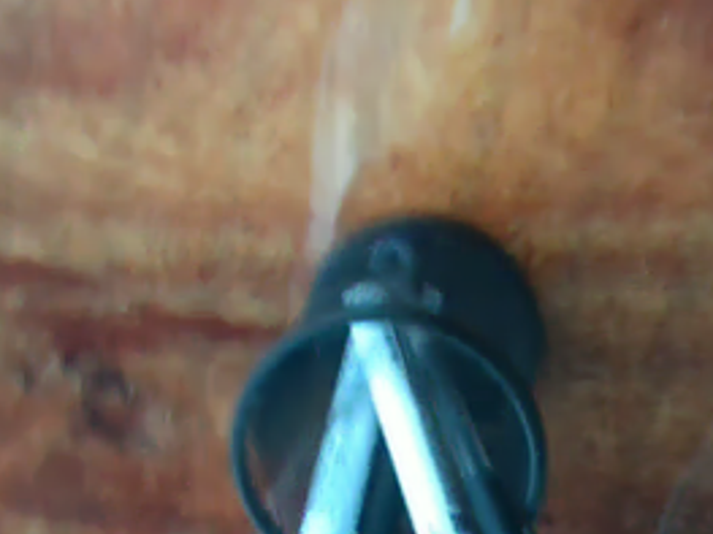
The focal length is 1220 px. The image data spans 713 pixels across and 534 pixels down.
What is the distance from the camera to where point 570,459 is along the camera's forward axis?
1.445 feet

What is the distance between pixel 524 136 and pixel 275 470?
0.448ft

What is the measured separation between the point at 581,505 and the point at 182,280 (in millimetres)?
166

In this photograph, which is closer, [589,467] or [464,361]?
[464,361]

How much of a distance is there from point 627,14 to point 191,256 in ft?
0.565

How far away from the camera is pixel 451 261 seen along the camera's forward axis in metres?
0.392

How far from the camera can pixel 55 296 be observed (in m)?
0.453

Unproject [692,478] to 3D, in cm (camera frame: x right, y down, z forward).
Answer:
(12.0, 7.6, 43.5)

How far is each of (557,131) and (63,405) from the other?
0.695ft

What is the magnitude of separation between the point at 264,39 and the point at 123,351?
5.10 inches

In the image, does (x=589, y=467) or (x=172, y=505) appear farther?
(x=172, y=505)

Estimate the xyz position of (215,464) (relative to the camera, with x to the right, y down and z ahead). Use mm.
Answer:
(-53, 75, 466)

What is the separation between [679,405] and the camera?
427 mm

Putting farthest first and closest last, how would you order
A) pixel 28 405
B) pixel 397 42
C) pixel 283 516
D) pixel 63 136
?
pixel 28 405 > pixel 63 136 > pixel 397 42 > pixel 283 516

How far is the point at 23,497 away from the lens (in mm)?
485

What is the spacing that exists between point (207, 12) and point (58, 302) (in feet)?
0.403

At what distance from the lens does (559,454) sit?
44.0 centimetres

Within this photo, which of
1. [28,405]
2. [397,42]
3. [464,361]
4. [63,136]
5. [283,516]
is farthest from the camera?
[28,405]

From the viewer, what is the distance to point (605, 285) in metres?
0.416

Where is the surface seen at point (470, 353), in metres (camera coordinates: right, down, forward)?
(0.030, 0.023, 0.318)

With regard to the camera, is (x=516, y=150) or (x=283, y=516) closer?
(x=283, y=516)

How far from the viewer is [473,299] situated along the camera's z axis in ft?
1.239

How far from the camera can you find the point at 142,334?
45.2 centimetres
